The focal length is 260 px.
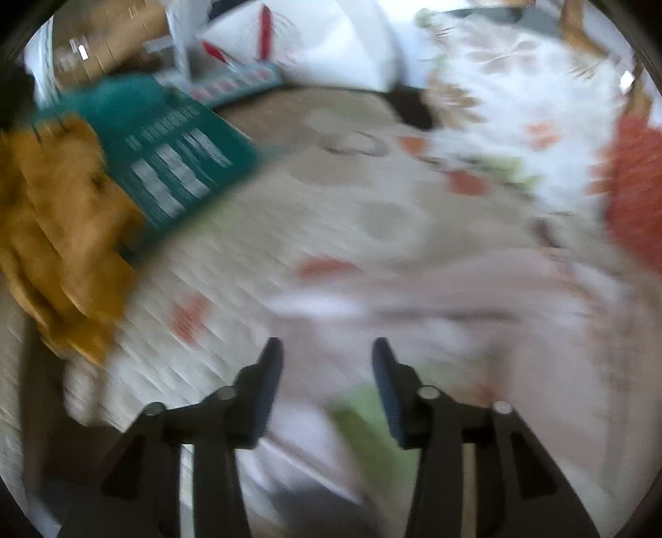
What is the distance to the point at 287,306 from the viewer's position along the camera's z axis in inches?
8.21

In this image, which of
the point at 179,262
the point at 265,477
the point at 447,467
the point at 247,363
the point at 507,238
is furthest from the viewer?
the point at 507,238

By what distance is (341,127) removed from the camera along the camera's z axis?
1.429 ft

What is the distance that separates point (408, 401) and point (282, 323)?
0.140 m

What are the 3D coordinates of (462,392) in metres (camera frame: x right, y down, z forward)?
(0.104, 0.088, 0.160)

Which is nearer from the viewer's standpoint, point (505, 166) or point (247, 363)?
point (247, 363)

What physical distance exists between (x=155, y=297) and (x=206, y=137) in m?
0.228

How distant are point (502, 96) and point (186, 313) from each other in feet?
1.880

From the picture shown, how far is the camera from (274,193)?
29.9 cm

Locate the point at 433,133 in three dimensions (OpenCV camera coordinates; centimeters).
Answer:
(20.6, -27.9, 40.5)

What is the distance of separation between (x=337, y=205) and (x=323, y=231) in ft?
0.157

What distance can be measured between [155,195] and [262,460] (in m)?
0.295

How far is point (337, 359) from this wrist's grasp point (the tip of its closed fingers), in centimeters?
5.6

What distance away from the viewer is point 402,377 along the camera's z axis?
0.086m

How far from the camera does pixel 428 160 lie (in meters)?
0.368

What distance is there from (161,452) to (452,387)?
0.612 feet

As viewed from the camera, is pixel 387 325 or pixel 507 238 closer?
pixel 387 325

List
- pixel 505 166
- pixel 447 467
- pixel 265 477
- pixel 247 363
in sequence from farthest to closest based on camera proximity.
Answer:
pixel 505 166 → pixel 247 363 → pixel 265 477 → pixel 447 467

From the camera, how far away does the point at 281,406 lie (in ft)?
0.522

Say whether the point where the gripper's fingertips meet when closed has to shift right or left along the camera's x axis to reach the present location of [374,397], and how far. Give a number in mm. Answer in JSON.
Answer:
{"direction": "right", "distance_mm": 33}

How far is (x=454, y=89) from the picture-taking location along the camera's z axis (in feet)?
1.111

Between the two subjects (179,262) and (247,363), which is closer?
(247,363)

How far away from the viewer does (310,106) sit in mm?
444

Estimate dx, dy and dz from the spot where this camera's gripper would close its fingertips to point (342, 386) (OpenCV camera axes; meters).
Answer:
(0.011, 0.042, 0.037)

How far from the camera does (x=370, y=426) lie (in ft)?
0.490

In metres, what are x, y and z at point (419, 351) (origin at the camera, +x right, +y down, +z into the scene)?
(0.073, 0.059, 0.185)

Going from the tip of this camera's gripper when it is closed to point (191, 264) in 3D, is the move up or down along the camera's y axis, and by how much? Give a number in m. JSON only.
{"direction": "up", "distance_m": 0.047}
